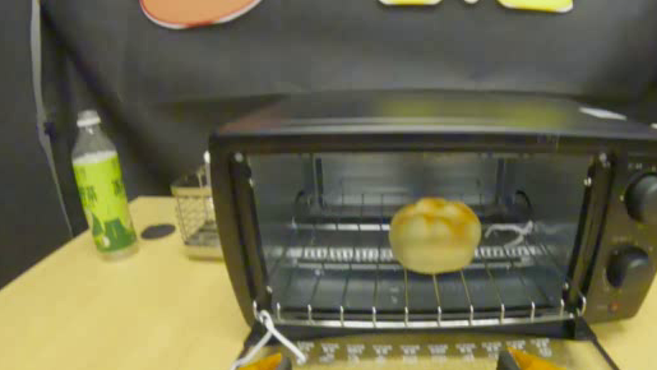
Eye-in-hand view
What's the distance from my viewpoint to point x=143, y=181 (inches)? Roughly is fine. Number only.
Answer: 30
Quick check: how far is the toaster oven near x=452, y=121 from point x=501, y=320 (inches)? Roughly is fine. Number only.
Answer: 7
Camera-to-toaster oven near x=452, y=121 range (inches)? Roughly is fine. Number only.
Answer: 10
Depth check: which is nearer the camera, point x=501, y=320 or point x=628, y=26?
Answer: point x=501, y=320
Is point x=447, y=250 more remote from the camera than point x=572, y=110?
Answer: Nope.
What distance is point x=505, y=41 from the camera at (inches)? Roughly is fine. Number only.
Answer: 24
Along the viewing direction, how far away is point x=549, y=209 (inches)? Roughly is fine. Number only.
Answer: 13
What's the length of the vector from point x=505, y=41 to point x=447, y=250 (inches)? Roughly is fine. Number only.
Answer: 20
